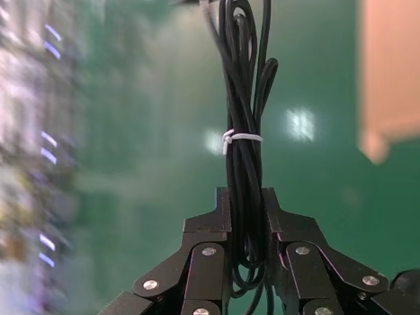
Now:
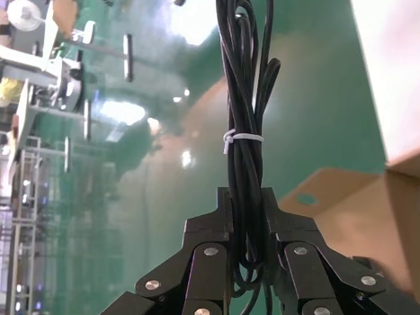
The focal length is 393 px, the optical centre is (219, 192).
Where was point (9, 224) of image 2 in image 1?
[39, 77]
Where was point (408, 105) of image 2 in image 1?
out of view
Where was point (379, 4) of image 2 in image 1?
out of view
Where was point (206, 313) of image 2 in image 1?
on the gripper
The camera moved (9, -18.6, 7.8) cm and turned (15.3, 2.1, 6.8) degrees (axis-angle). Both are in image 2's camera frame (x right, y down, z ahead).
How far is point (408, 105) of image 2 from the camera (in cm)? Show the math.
Match in image 1: out of view, so can't triangulate
Estimated depth ≈ 40.8 cm
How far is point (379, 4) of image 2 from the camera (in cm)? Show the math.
Match in image 1: out of view, so can't triangulate
Estimated depth ≈ 45.4 cm
